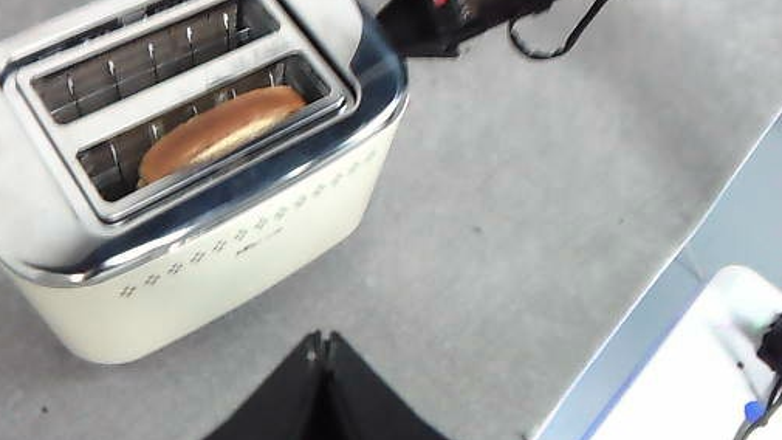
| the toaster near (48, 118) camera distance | 36.7 centimeters |
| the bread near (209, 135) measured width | 2.5 centimeters |
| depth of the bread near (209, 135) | 36.9 centimeters |
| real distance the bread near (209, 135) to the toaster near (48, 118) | 8.4 centimeters |
